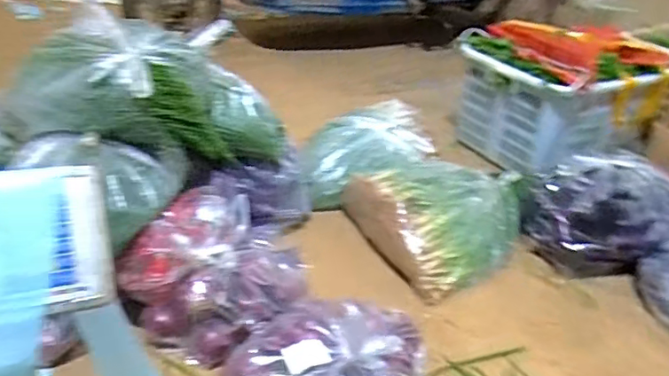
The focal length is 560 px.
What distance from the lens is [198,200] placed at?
1.18m

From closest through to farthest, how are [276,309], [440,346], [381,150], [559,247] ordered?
[276,309] < [440,346] < [559,247] < [381,150]

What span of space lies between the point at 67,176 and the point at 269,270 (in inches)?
24.47

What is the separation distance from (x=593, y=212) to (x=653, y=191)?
7.43 inches

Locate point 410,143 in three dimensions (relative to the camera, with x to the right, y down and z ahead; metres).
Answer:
(0.231, -0.136, 1.698)

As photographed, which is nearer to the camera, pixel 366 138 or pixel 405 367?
pixel 405 367

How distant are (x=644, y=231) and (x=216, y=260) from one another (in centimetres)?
102.1

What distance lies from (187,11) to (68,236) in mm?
2219

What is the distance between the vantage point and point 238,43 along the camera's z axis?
108.13 inches

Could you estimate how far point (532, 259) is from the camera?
1481 mm

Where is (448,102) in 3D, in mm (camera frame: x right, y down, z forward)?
(473, -355, 2311)

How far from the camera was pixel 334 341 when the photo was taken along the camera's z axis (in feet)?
3.20

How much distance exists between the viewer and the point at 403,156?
62.80 inches

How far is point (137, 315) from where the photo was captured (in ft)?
3.60

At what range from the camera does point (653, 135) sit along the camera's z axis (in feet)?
6.48

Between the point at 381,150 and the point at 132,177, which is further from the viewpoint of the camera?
the point at 381,150

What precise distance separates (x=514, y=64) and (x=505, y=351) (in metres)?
0.93

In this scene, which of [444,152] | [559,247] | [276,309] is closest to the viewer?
[276,309]

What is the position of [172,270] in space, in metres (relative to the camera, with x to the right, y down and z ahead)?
(-0.309, 0.158, 1.064)

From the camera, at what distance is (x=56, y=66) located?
109.9 cm

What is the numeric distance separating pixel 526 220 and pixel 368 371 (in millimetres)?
751

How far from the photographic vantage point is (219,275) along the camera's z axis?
1.12 metres

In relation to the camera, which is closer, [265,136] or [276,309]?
[276,309]
